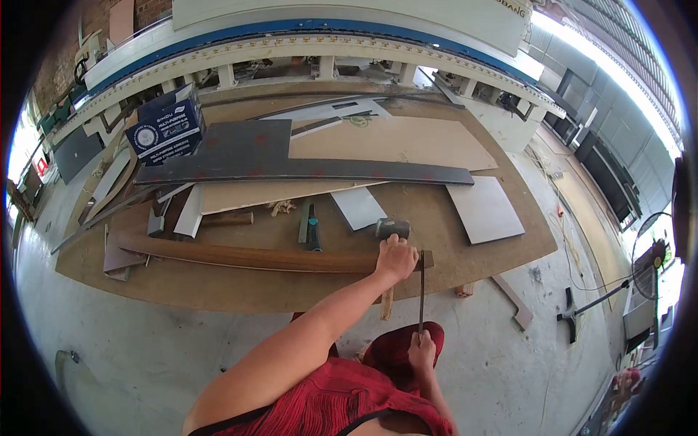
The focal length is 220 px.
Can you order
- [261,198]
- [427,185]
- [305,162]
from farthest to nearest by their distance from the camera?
[427,185] > [305,162] > [261,198]

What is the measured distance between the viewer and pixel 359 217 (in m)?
0.607

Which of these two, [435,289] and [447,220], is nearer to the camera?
[435,289]

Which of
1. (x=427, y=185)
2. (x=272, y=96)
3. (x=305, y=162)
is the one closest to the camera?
(x=305, y=162)

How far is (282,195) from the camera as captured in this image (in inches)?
23.62

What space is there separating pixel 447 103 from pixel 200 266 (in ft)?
4.905

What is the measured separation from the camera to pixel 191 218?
50.0 cm

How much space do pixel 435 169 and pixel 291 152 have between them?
0.503 meters

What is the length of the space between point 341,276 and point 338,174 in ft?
1.015

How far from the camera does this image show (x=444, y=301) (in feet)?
3.559

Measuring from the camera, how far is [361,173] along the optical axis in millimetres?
689

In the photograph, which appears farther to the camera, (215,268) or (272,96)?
(272,96)

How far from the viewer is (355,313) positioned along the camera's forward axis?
35.0 centimetres

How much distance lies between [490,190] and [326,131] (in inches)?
26.27

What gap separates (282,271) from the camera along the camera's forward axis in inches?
18.88

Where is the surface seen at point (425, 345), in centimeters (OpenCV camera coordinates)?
(17.5, 32.3, 43.1)

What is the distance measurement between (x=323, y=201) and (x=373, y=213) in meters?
0.150

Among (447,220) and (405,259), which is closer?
(405,259)

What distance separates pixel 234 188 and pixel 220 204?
61 mm

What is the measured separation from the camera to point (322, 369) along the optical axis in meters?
0.219

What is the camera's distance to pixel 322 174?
0.655m

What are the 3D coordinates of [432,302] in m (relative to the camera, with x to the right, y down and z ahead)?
(0.437, 0.511, 1.063)

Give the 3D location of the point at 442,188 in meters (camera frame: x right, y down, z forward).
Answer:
(0.319, -0.067, 0.732)
